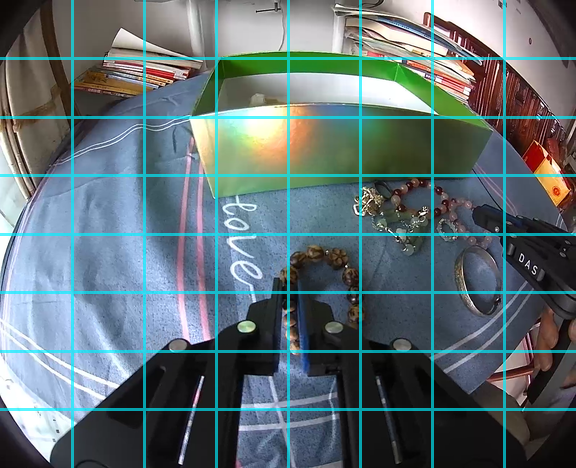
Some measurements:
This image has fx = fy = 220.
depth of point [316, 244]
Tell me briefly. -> Relative to the camera, point [316, 244] sits at a depth of 14.9 centimeters.
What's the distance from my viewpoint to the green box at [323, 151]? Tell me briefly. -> The range from the camera to the green box at [323, 151] is 14.7 centimeters.
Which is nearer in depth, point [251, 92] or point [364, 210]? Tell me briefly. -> Of point [364, 210] and point [251, 92], the one nearer the lens is point [364, 210].
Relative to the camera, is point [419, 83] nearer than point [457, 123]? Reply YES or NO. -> NO
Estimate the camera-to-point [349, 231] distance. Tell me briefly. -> The z-distance from the camera to point [349, 231] is 15.5 centimeters.
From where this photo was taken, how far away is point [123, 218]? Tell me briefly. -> The distance between the lens and point [123, 218] is 15.9 centimeters.
